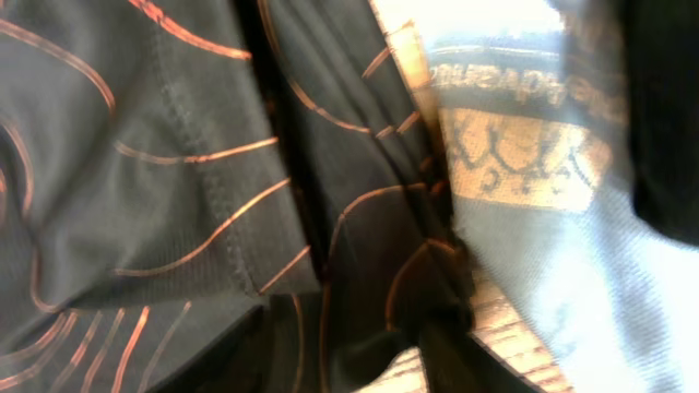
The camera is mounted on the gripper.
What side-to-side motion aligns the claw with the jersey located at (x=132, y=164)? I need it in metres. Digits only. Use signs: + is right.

-0.047

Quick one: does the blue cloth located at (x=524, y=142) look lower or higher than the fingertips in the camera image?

higher

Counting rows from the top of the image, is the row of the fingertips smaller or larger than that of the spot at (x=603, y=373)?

smaller

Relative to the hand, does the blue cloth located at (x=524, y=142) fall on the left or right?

right

